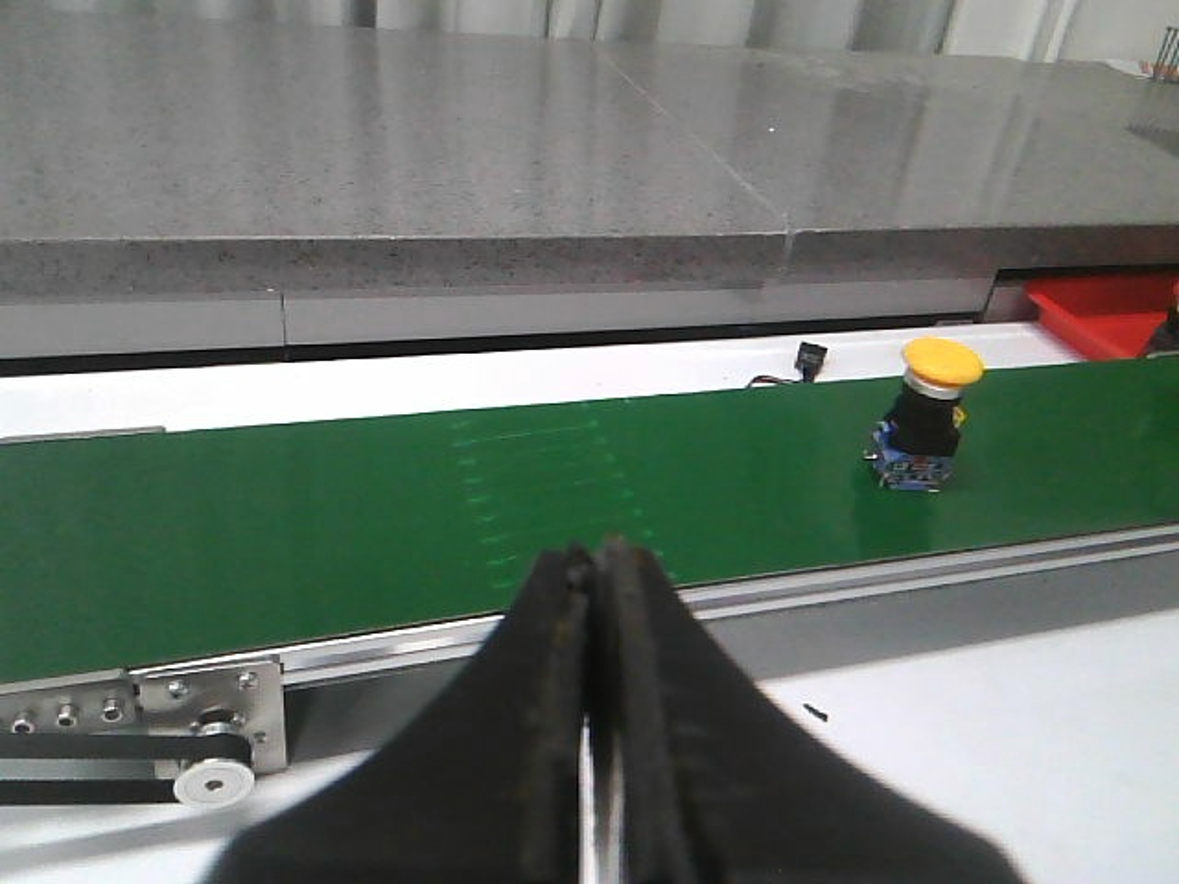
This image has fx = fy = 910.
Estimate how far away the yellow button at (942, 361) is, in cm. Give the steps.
Physical span ≈ 3.9 cm
Edges: (907, 361), (980, 361)
Apparent span = 980 - 907 = 73 px
Distance from the camera = focal length * physical span / apparent span = 910 * 3.9 / 73 = 48.6 cm
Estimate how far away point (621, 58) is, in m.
1.10
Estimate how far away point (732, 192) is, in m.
0.76
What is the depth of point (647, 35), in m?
1.19
